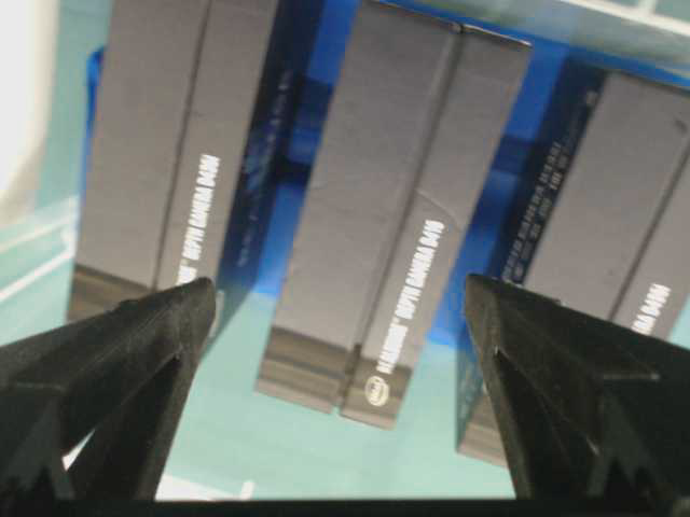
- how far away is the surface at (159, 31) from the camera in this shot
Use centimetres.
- approx. 22.4 centimetres
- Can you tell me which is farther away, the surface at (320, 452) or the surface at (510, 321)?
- the surface at (320, 452)
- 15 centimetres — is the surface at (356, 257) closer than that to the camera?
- no
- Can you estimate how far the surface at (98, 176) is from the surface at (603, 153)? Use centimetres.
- approx. 16.7 centimetres
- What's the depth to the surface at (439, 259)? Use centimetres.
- approx. 23.5 centimetres
